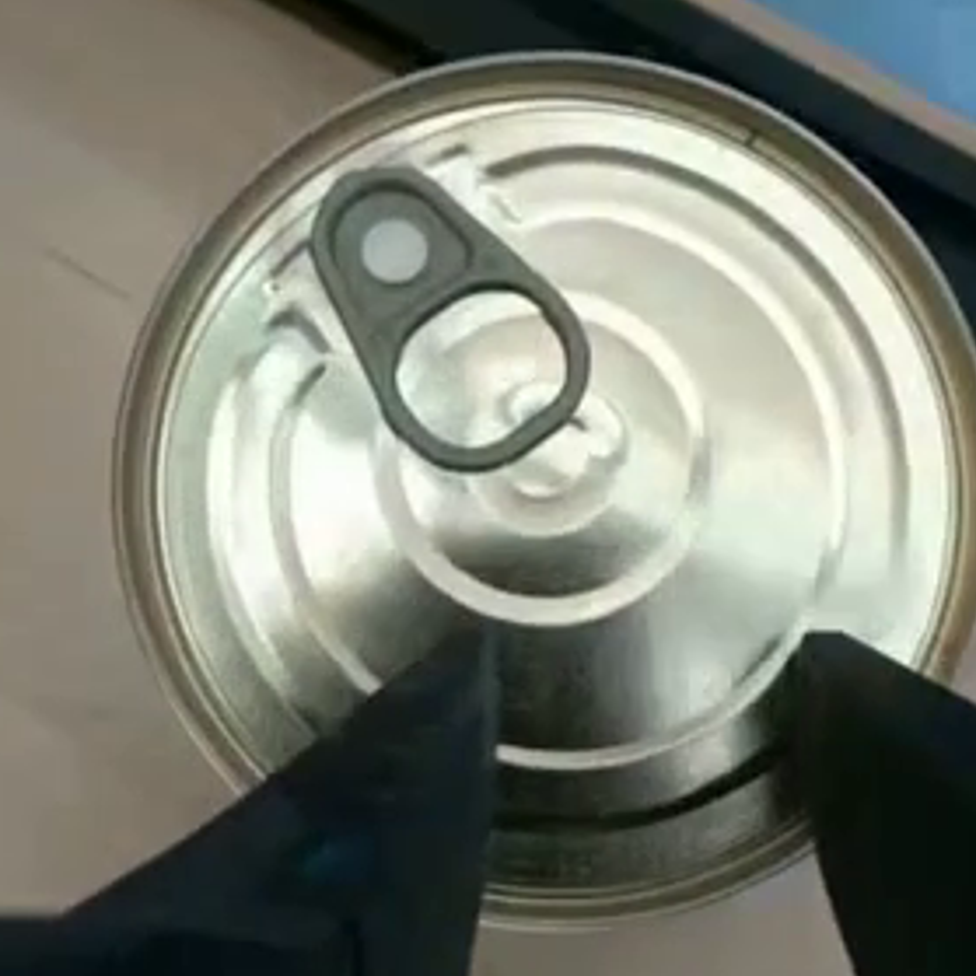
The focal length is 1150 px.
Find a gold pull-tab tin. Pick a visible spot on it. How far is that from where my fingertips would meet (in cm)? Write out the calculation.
Where the fingertips would meet: pixel (644, 700), depth ≈ 10.9 cm
Gold pull-tab tin: pixel (554, 404), depth ≈ 10.8 cm
Forward = object depth − fingertip depth = 10.8 − 10.9 = -0.1 cm
Right of the fingertips ≈ -0.9 cm
Down from the fingertips ≈ -2.8 cm
Distance = √(forward² + right² + down²) = √((-0.1)² + (-0.9)² + (-2.8)²) = 2.9 cm
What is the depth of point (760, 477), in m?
0.112
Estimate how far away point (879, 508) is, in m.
0.112
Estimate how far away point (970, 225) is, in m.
0.145
